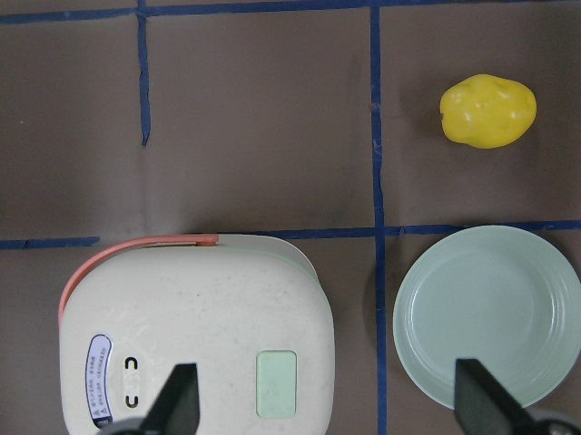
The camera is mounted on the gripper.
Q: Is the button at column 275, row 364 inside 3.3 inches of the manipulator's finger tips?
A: No
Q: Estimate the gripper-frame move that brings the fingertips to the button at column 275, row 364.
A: Left by 0.9 inches / down by 1.9 inches / forward by 4.3 inches
